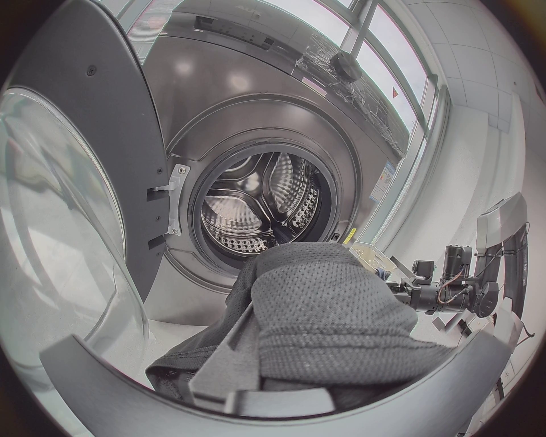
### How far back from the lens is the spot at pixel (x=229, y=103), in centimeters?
17.1 cm

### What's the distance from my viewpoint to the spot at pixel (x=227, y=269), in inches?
12.7 in

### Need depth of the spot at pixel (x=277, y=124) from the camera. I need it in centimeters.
21.0 cm

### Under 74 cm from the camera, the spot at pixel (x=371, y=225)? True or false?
false

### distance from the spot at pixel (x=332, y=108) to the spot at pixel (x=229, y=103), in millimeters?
171 mm

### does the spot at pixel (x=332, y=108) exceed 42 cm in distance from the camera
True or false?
false

